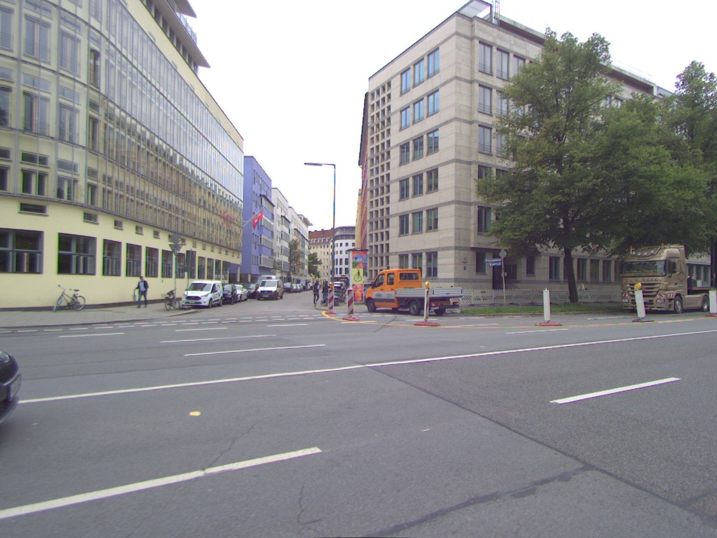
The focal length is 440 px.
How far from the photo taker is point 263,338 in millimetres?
10393

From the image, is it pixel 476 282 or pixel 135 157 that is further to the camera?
pixel 476 282

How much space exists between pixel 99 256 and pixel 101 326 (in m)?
11.9

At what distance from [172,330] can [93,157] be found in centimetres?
1581

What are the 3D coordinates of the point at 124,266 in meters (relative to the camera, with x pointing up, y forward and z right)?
(0.10, 27.40, -14.38)

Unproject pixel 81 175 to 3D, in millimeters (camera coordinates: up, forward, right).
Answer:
(4503, 22509, -13970)

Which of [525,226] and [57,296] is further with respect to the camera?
[525,226]

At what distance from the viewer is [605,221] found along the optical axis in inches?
1057

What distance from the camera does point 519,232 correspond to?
26.3 m

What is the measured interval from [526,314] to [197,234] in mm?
28986

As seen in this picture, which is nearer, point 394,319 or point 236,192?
point 394,319

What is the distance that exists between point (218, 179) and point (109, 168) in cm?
1985

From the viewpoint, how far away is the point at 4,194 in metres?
19.8

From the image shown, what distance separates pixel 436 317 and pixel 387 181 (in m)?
25.6

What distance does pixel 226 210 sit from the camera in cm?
4772

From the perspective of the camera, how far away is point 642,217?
30417mm

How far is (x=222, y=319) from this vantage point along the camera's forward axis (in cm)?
1670

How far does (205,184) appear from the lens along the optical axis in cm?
4135

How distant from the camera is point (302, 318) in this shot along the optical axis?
1641 cm

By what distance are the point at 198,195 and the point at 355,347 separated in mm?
34007

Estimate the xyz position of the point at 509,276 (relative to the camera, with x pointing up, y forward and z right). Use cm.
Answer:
(-60, 3705, 1276)

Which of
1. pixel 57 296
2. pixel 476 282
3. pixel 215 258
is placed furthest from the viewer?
pixel 215 258

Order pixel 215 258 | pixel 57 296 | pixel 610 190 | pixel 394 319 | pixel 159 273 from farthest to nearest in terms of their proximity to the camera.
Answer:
pixel 215 258 → pixel 159 273 → pixel 610 190 → pixel 57 296 → pixel 394 319
